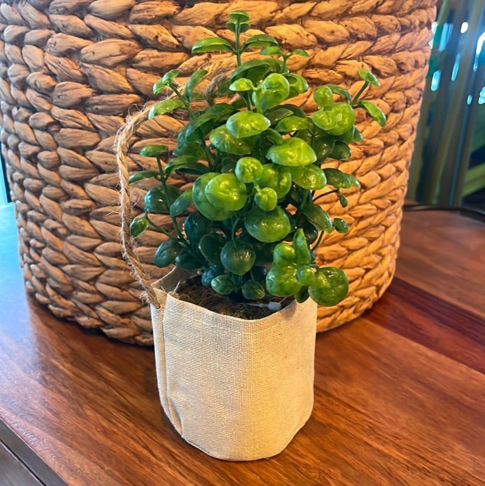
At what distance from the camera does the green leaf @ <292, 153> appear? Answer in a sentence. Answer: It's roughly 42 centimeters from the lens.
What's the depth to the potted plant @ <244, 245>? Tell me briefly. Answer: Depth: 46 centimeters.
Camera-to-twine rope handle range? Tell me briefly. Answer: Approximately 48 centimeters.
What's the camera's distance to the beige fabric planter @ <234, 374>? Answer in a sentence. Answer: It's 49 centimeters away.
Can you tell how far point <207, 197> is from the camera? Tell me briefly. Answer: Somewhere near 43 centimeters.
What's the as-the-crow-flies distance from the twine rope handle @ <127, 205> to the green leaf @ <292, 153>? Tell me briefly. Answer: 11 centimeters
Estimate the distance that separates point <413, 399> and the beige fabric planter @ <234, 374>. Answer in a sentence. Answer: I'd say 15 centimeters.
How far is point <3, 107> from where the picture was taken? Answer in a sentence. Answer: Point <3, 107> sits about 58 centimeters away.
